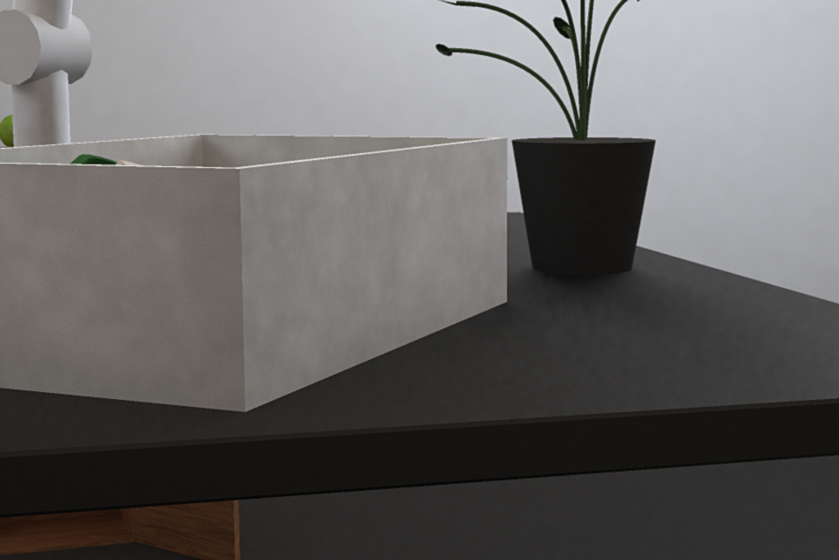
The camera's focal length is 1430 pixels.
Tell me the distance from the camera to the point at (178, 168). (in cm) 70.6 centimetres
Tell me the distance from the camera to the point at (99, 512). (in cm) 315.6 centimetres
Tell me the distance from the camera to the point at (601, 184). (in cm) 117.3 centimetres
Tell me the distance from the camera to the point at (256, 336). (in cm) 71.5 centimetres
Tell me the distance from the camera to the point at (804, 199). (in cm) 465.5 centimetres
